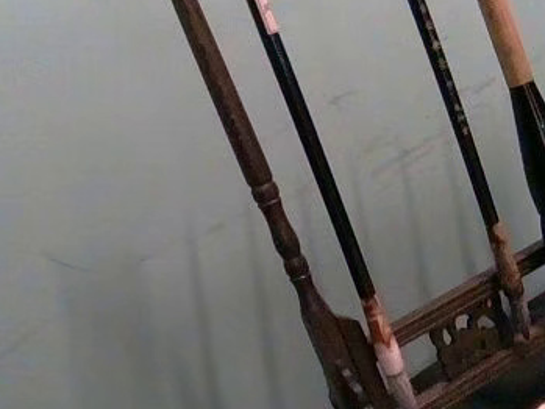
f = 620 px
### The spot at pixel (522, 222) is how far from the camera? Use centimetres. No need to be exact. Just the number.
47

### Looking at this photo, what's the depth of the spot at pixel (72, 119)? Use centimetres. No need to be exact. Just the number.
36

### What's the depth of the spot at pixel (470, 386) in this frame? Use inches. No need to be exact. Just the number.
12

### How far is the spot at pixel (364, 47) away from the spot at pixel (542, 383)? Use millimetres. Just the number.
240

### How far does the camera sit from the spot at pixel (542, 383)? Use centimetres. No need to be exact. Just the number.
33

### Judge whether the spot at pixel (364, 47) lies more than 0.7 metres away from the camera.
No.

